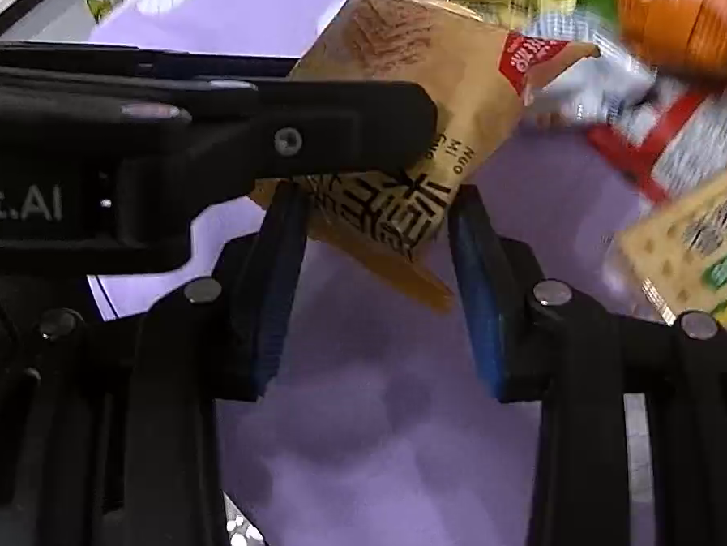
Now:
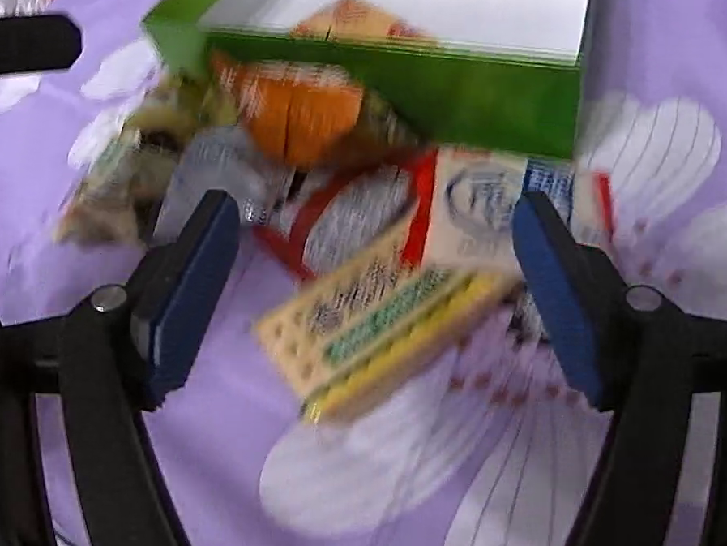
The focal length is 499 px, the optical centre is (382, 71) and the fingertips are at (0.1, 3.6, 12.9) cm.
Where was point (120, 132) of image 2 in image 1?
out of view
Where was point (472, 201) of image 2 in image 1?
out of view
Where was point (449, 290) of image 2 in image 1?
out of view
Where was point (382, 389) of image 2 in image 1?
out of view
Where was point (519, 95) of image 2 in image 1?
out of view
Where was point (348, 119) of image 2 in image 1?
out of view
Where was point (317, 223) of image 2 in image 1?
[680, 133]
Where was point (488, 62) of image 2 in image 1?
out of view
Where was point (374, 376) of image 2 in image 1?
out of view
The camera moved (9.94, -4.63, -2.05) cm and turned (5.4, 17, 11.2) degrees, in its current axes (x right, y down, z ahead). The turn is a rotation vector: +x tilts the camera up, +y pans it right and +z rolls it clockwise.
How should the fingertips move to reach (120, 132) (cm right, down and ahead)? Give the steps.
Match in image 1: out of view, so can't triangulate
Depth ~ 28.4 cm
Right of the camera ~ -16.7 cm
Down from the camera ~ 3.9 cm
From the fingertips = (right, down, depth) - fingertips = (-16.7, 3.9, 28.4) - (0.1, 3.6, 12.9) = (-16.8, 0.3, 15.5) cm
Would closing now pinch that exact spot? no
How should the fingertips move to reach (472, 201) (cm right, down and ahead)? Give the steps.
Match in image 1: out of view, so can't triangulate
Depth ~ 20.3 cm
Right of the camera ~ 3.8 cm
Down from the camera ~ 5.5 cm
From the fingertips = (right, down, depth) - fingertips = (3.8, 5.5, 20.3) - (0.1, 3.6, 12.9) = (3.7, 1.9, 7.4) cm
Would closing now pinch that exact spot? no
